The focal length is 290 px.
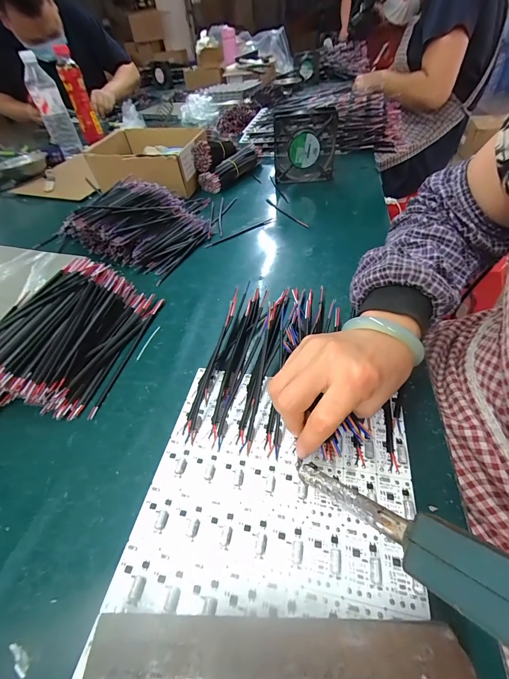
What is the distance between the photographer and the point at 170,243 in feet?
1.597

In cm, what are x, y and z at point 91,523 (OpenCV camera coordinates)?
(-12.6, 14.2, 22.4)

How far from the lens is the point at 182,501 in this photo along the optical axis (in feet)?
0.751

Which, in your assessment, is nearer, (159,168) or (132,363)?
(132,363)

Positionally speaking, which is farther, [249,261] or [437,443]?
[249,261]

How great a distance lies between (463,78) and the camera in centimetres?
86.5

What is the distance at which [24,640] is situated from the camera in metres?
0.183

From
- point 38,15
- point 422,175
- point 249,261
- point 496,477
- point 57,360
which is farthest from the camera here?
point 38,15

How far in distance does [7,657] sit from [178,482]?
13.3 cm

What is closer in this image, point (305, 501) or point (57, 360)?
point (305, 501)

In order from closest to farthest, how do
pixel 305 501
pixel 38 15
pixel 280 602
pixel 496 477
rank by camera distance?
1. pixel 280 602
2. pixel 305 501
3. pixel 496 477
4. pixel 38 15

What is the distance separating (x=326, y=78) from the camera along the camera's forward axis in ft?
4.704

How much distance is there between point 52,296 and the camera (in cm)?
33.3

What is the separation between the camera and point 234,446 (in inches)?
10.04

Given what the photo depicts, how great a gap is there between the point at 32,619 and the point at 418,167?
1.341 meters

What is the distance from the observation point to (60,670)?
0.571 feet

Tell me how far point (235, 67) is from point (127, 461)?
6.209 feet

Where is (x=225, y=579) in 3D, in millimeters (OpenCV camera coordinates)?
(-20, 161, 195)

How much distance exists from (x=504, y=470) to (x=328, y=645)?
209mm

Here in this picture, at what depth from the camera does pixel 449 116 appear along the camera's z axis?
937 millimetres

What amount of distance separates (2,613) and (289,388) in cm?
24.3

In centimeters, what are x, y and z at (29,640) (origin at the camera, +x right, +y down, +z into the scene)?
(-14.3, 19.1, 18.4)

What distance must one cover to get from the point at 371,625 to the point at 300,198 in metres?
0.666
